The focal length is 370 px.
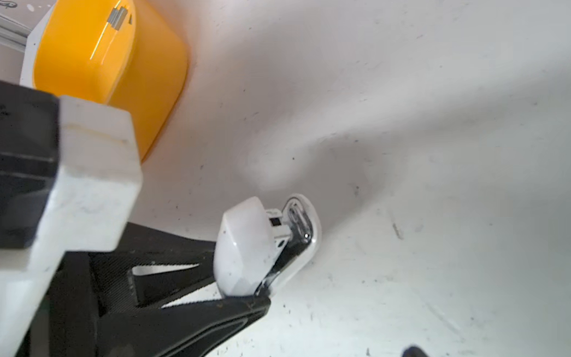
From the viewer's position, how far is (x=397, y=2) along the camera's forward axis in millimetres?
213

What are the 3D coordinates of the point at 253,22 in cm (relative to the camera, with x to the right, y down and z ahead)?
(-2.6, -11.8, 28.9)

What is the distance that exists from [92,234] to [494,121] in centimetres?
17.0

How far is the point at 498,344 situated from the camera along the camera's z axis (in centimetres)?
16.0

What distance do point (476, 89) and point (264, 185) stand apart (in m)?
0.136

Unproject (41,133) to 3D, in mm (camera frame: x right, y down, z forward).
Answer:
(-56, -10, 81)

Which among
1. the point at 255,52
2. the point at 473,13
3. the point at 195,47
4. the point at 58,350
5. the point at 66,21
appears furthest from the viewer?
the point at 66,21

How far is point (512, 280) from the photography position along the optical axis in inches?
6.32

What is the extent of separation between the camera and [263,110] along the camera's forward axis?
26.5cm

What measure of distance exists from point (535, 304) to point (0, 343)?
0.635 ft

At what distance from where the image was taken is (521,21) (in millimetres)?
172

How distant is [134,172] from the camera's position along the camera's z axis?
0.091 metres

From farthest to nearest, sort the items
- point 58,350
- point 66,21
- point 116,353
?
point 66,21, point 58,350, point 116,353

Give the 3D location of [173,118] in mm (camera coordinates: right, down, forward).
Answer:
(-105, -53, 335)

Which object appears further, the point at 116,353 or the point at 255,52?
the point at 255,52

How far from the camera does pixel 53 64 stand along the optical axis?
437 millimetres

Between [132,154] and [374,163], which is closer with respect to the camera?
[132,154]

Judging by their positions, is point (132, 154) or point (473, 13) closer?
point (132, 154)

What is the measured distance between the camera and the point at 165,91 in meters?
0.315

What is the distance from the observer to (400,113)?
0.201 meters

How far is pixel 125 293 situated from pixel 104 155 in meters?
0.106

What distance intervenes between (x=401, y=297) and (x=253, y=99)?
0.531 feet

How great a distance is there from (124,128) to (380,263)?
5.67 inches
